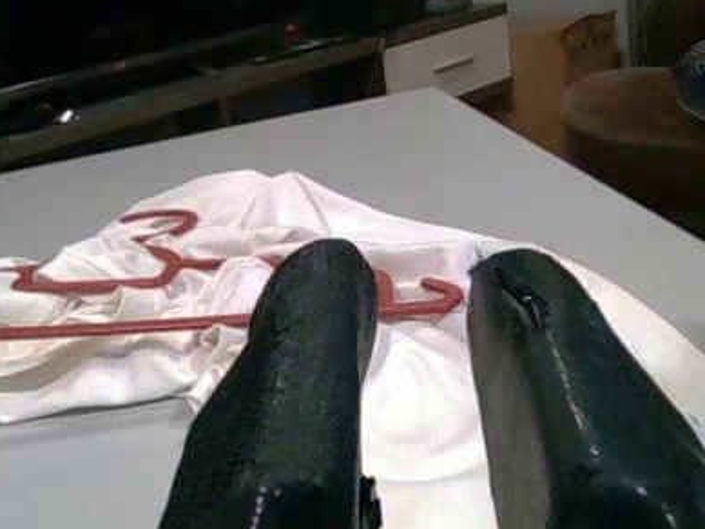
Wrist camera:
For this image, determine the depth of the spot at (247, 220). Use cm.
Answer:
47.6 centimeters.
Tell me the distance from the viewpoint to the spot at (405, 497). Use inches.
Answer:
9.3 inches.
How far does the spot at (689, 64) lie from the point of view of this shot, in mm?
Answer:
217 millimeters.
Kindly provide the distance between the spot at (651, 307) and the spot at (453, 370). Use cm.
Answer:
11.0 centimeters.
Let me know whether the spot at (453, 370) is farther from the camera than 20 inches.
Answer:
No.
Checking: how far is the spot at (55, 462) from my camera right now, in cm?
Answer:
31.0 centimeters.
